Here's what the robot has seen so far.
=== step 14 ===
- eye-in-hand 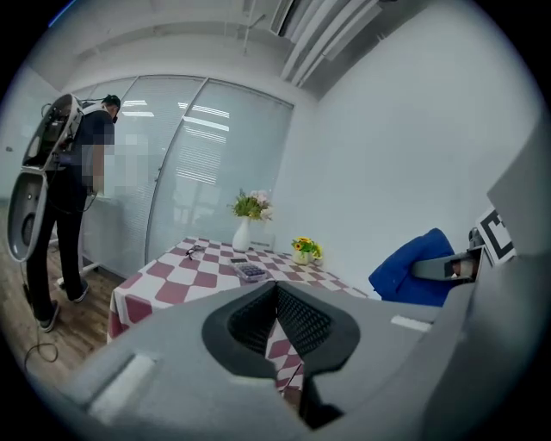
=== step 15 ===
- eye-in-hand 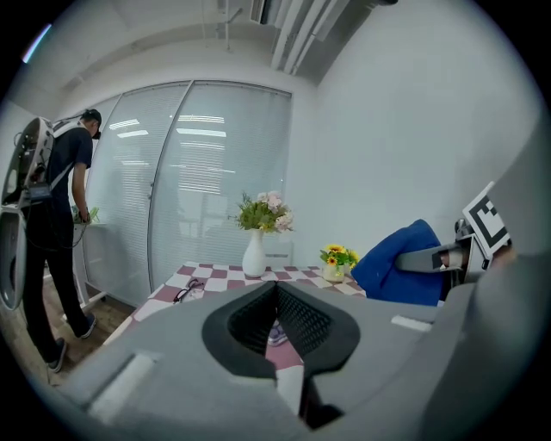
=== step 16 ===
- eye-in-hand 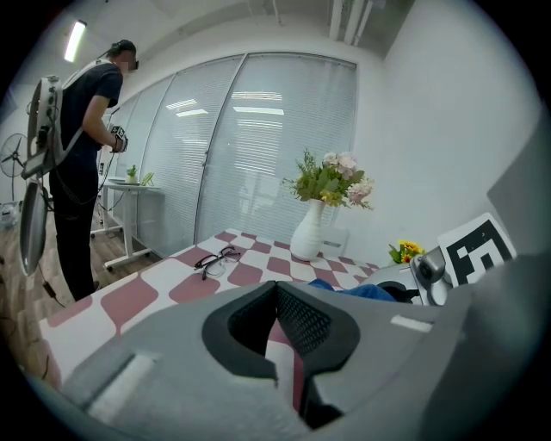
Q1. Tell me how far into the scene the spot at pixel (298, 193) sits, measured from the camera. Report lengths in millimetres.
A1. 422

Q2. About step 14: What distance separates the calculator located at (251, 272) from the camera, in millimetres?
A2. 412

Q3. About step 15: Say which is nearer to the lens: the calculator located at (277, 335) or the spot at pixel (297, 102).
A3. calculator located at (277, 335)

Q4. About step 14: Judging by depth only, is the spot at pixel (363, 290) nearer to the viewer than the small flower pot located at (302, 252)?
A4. yes

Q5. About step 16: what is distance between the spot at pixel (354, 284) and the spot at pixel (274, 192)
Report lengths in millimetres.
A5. 748

